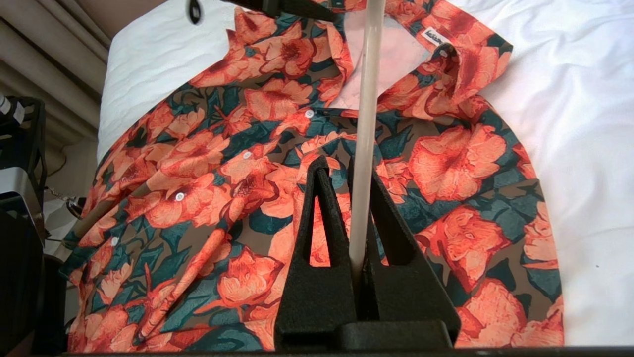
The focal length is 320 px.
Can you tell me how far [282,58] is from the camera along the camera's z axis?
1.724 ft

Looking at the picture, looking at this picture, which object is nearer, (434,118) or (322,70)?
(434,118)

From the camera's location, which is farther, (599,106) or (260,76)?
(260,76)

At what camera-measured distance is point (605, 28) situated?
35.2 centimetres

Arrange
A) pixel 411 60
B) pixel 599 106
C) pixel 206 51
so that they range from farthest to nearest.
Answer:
pixel 206 51, pixel 411 60, pixel 599 106

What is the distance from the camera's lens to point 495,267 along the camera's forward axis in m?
0.260

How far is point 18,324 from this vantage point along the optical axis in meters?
0.388

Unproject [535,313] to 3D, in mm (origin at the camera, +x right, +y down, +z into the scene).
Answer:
(164, 101, 238)

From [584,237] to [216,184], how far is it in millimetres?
395

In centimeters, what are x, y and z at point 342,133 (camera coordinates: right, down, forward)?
(3.1, -5.7, 39.6)

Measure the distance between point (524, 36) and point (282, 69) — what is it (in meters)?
0.335

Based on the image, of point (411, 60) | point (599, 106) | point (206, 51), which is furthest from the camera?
point (206, 51)

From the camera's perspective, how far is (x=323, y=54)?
1.646ft

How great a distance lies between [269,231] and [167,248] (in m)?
0.136

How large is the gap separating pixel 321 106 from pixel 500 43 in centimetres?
22.4

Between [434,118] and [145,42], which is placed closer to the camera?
[434,118]

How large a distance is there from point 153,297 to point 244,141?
0.222m

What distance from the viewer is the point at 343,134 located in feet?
1.295

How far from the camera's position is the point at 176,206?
42.8 cm

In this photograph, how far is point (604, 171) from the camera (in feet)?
0.917

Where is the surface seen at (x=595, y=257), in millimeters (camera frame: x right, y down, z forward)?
(218, 62, 247)

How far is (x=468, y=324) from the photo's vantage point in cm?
25.1

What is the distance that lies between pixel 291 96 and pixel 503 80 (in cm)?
27.4
